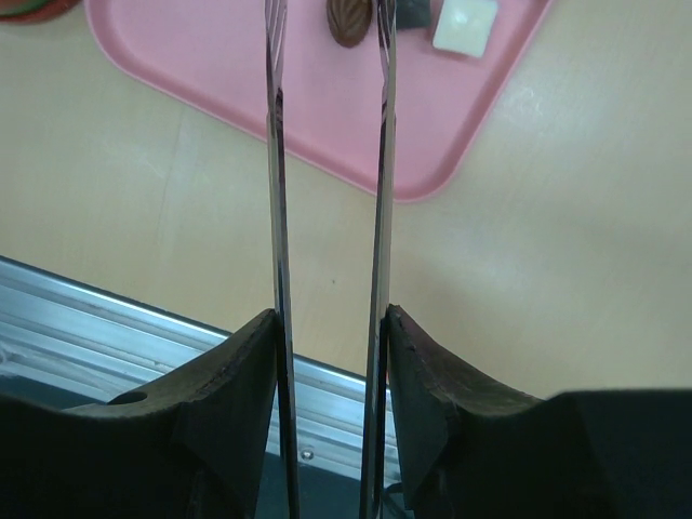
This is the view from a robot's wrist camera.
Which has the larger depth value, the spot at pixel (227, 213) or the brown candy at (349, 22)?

The spot at pixel (227, 213)

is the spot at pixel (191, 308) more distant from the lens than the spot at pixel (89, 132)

Yes

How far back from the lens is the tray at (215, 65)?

9.4 inches

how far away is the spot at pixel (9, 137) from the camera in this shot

10.1 inches

